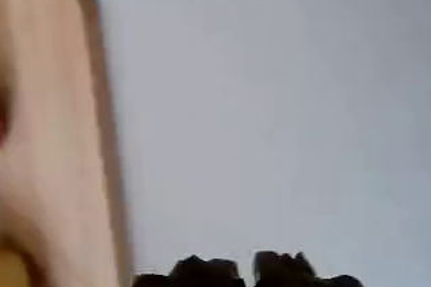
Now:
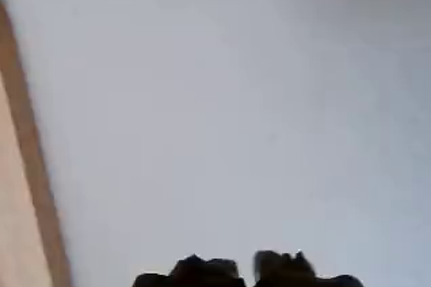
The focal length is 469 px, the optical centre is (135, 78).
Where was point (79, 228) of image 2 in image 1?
[145, 201]
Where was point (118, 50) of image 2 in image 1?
[204, 36]
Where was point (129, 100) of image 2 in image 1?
[210, 83]
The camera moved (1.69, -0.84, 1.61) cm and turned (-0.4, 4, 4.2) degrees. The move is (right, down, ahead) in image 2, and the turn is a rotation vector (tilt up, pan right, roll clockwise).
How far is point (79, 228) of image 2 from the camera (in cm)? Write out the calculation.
Same point in image 1: (145, 201)
Lens distortion: small
Without the rotation = (145, 201) rotated by (0.4, -4, -4.2) degrees = (121, 198)
Shift in x = 121 - 79 = 42 px
Pixels from centre = 121 - 135 = -14 px
Depth = (focal length * move right - pixels from centre * move ahead) / shift = (469 * 1.69 - (-14) * 1.61) / 42 = (792.61 - (-22.54)) / 42 = 815.15 / 42 = 19.4 cm
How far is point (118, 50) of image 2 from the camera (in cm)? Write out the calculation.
Same point in image 1: (204, 36)
Lens distortion: small
Without the rotation = (204, 36) rotated by (0.4, -4, -4.2) degrees = (168, 29)
Shift in x = 168 - 118 = 50 px
Pixels from centre = 168 - 135 = 33 px
Depth = (focal length * move right - pixels from centre * move ahead) / shift = (469 * 1.69 - 33 * 1.61) / 50 = (792.61 - 53.13) / 50 = 739.48 / 50 = 14.8 cm
